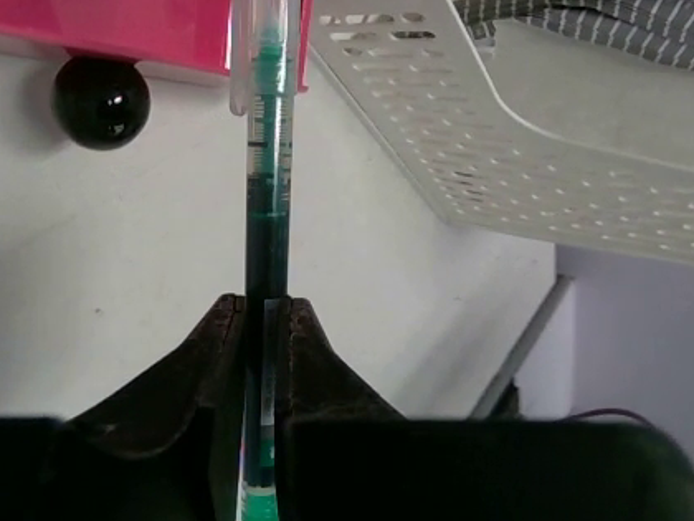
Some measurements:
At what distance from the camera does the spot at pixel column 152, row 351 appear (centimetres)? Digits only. 28.2
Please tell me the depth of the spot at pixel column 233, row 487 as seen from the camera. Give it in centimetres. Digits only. 10.7
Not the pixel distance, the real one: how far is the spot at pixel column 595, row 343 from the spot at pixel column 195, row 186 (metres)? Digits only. 0.718
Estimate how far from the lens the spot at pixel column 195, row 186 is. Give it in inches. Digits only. 11.2
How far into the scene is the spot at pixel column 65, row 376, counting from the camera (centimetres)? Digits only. 24.6
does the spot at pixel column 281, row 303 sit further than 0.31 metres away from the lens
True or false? False
